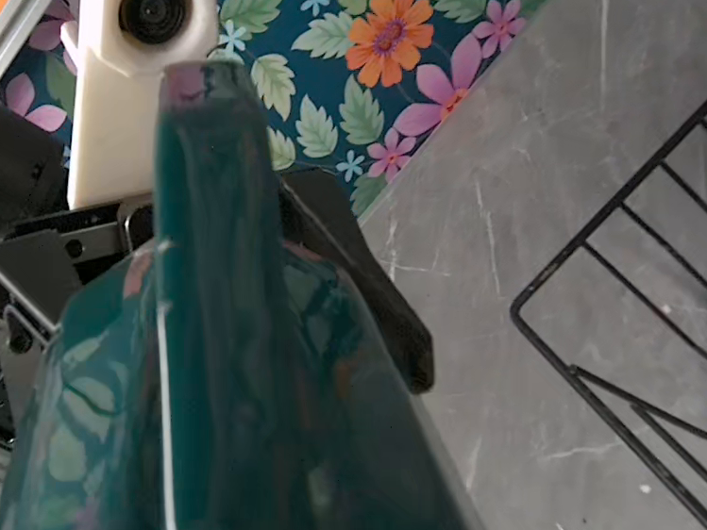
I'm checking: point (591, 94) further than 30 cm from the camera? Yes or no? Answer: yes
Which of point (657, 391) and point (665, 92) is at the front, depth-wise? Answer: point (657, 391)
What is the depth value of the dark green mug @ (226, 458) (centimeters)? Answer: 6.9 cm
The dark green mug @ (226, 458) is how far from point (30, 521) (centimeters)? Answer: 2.5 cm
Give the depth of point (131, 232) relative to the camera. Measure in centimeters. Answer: 18.8 cm
